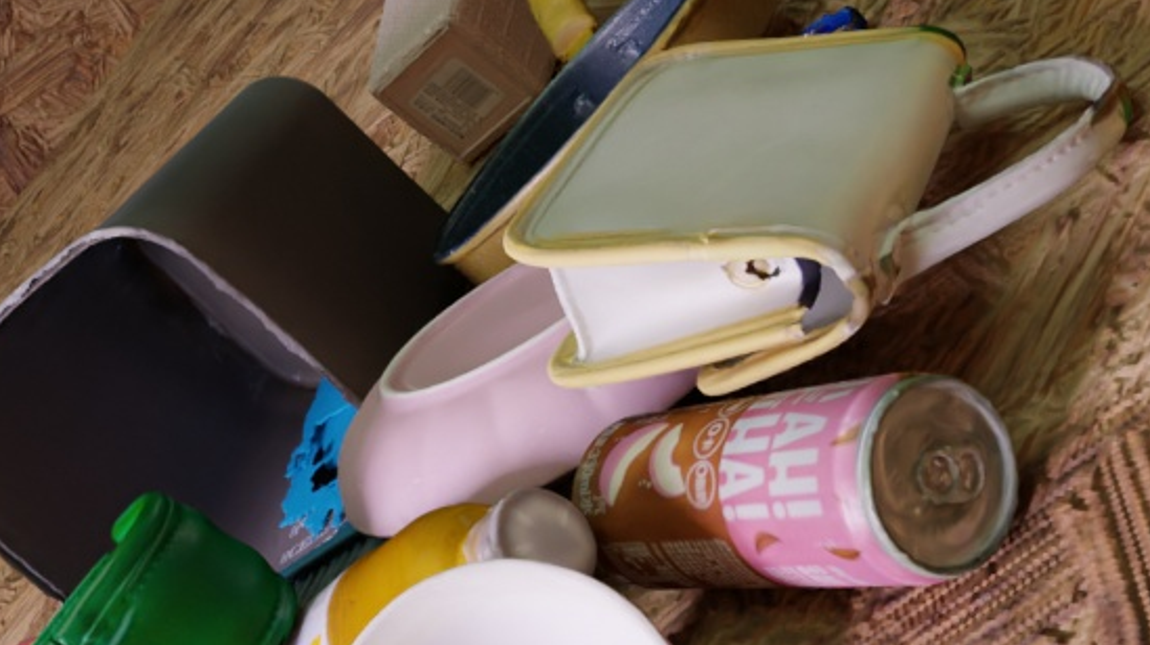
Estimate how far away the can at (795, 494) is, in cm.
56.7
